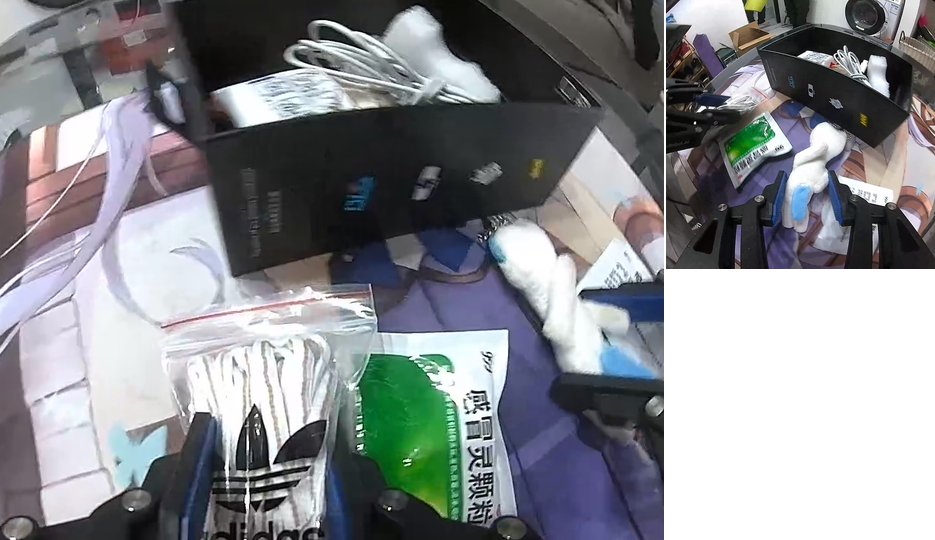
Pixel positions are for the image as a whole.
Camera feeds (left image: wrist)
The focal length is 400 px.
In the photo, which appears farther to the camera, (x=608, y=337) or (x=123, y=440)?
(x=608, y=337)

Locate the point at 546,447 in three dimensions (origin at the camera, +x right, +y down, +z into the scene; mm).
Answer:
(91, 67, 136)

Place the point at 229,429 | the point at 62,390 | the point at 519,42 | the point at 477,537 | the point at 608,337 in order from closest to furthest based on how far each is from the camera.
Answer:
1. the point at 477,537
2. the point at 229,429
3. the point at 62,390
4. the point at 608,337
5. the point at 519,42

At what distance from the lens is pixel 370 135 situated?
0.117 metres

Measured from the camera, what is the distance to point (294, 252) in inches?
6.22

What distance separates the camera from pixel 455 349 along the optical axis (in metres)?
0.148

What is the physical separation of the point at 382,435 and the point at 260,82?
153 mm

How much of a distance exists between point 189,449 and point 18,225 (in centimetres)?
16.3

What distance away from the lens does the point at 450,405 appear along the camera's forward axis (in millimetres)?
133

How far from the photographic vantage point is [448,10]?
0.204 meters

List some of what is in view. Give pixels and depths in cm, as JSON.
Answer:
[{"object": "toy", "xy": [548, 285], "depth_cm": 14.4}, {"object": "black box", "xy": [398, 193], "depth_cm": 14.8}]

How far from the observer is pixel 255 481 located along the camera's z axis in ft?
0.298

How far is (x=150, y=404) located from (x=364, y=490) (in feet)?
0.288

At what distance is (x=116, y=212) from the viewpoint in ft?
0.554

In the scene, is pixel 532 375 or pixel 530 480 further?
pixel 532 375

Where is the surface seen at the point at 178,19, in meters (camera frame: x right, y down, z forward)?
(-0.066, -0.122, 0.153)

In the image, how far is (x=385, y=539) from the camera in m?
0.066

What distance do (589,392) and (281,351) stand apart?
11.7cm
